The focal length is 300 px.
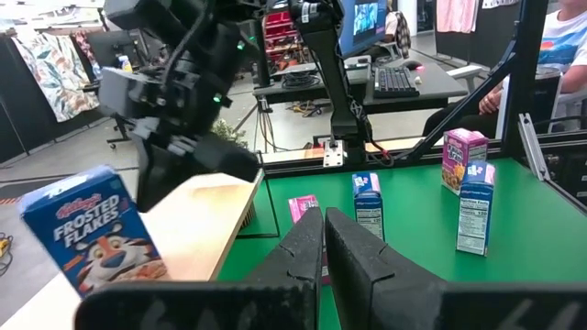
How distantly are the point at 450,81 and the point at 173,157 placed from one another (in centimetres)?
116.8

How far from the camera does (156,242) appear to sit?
0.369 meters

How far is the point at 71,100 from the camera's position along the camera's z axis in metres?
4.539

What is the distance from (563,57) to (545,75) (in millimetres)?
347

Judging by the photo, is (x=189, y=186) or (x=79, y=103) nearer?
(x=189, y=186)

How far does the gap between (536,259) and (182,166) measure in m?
0.498

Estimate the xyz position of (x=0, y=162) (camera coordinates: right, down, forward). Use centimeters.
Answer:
(-370.1, -6.4, 368.8)

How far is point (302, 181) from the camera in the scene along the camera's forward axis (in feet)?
2.453

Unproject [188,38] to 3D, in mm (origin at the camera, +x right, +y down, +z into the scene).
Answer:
(-93, -113, 257)

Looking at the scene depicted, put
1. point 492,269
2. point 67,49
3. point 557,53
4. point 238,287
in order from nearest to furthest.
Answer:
point 238,287 → point 492,269 → point 557,53 → point 67,49

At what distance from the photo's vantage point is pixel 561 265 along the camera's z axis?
1.349 feet

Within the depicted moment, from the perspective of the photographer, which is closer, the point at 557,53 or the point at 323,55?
the point at 323,55

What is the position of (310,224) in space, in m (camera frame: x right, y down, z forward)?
(0.004, 0.017, 0.089)

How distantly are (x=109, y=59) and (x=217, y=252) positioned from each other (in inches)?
165.10

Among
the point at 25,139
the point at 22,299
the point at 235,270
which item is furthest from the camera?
the point at 25,139

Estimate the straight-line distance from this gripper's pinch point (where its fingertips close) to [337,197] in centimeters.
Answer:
55.6

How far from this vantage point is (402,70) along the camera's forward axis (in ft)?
4.358

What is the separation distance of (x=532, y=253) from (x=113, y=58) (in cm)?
436.3

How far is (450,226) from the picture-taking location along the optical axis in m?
0.516

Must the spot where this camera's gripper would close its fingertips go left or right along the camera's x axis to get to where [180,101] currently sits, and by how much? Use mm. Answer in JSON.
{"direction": "left", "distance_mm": 115}

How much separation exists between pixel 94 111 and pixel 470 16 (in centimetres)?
604.3

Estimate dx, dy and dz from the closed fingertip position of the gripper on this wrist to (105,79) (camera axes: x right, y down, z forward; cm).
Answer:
(-16.8, -9.3, 13.5)

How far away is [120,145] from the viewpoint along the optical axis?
397.1 centimetres

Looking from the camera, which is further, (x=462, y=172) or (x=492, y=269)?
(x=462, y=172)

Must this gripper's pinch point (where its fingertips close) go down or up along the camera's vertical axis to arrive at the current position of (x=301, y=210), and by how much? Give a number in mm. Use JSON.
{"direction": "down", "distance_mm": 42}

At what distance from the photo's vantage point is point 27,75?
13.010 feet

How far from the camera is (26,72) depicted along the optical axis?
12.972ft
